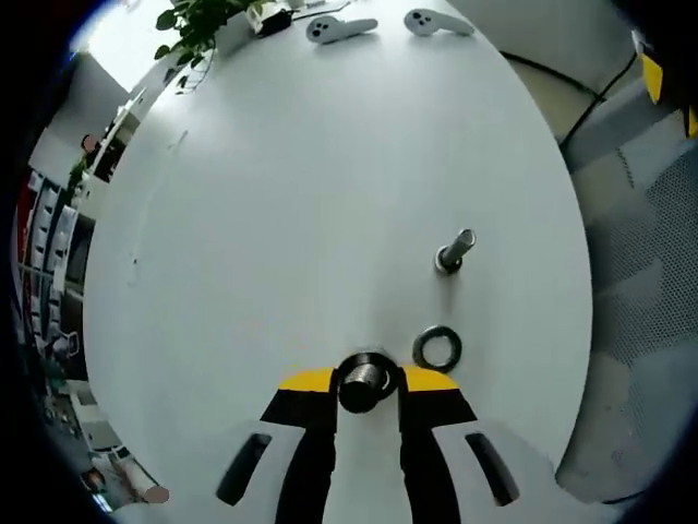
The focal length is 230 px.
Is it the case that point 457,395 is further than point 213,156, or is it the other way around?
point 213,156

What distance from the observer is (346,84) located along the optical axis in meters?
0.229

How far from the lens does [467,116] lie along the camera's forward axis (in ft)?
0.631

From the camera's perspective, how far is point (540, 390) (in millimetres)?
130

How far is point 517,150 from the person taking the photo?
0.577 feet

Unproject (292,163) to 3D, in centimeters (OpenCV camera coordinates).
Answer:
(-7.2, -10.3, 20.9)

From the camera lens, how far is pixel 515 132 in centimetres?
18.0

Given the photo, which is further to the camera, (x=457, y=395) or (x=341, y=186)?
(x=341, y=186)

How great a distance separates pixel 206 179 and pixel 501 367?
0.372 meters

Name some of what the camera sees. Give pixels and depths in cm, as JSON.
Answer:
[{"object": "round collar", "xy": [365, 381], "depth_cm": 9.5}, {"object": "bolt", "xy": [456, 252], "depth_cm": 12.4}, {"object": "white bench", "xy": [273, 217], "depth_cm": 19.8}, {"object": "dark washer", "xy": [436, 347], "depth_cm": 15.4}]

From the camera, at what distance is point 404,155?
0.191 meters

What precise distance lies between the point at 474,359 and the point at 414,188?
0.474 feet

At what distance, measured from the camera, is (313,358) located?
16.6 cm

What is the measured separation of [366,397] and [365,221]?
133mm

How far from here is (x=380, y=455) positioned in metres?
0.141

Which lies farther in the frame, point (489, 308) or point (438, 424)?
point (489, 308)

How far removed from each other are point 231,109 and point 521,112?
0.418m

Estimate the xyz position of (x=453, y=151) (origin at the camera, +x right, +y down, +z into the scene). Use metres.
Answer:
(0.083, -0.106, 0.185)
